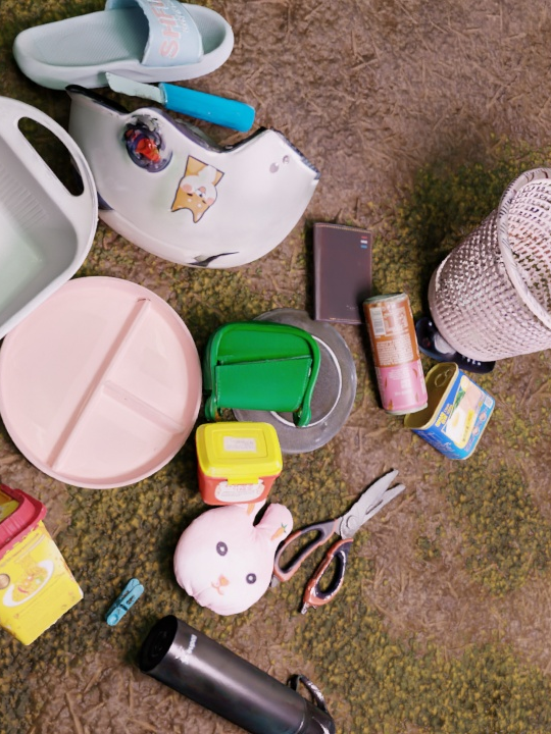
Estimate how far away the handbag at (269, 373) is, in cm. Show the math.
Edge pixels: (203, 371), (318, 371)
True span ≈ 13.2 cm
Apparent span = 318 - 203 = 115 px
Focal length ≈ 940 px
Distance = focal length · true span / apparent span = 940 · 13.2 / 115 = 107.9 cm
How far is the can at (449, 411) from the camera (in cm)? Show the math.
Edge pixels: (468, 375), (432, 446)
True span ≈ 10.3 cm
Apparent span = √((468 - 432)² + (446 - 375)²) = 80 px
Distance = focal length · true span / apparent span = 940 · 10.3 / 80 = 121.0 cm
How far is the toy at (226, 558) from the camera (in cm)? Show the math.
Edge pixels: (180, 535), (288, 534)
True span ≈ 12.3 cm
Apparent span = √((288 - 180)² + (535 - 534)²) = 108 px
Distance = focal length · true span / apparent span = 940 · 12.3 / 108 = 107.1 cm
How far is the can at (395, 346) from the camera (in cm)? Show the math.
Edge pixels: (384, 294), (407, 413)
True span ≈ 15.2 cm
Apparent span = √((407 - 384)² + (413 - 294)²) = 121 px
Distance = focal length · true span / apparent span = 940 · 15.2 / 121 = 118.1 cm
